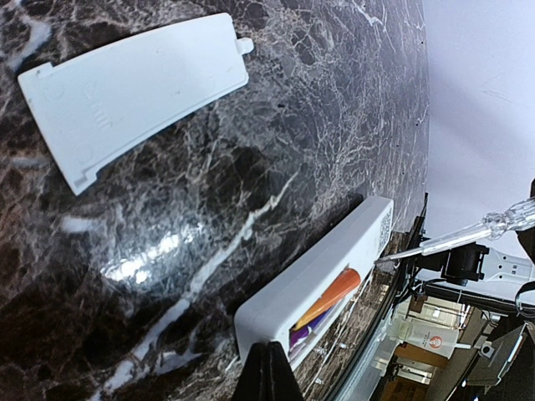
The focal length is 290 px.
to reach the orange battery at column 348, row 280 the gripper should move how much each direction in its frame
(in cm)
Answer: Right by 3.7 centimeters / up by 0.5 centimeters / forward by 3.5 centimeters.
